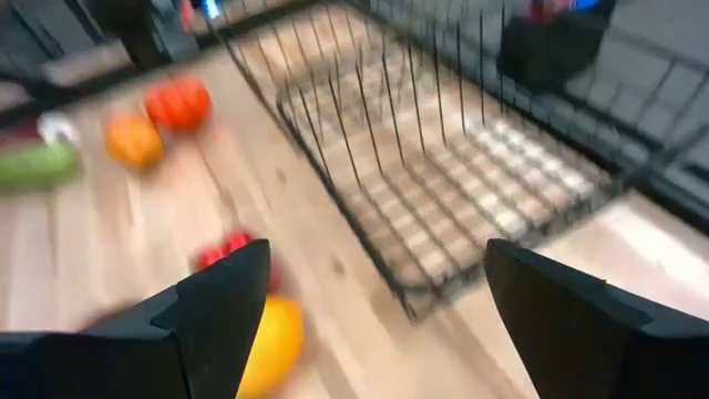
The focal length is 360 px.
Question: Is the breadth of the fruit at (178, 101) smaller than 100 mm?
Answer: Yes

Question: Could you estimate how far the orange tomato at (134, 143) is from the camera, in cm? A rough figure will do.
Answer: 43 cm

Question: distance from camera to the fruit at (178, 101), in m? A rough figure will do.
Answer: 0.46 m

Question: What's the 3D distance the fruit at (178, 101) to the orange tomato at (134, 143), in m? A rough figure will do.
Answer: 0.08 m

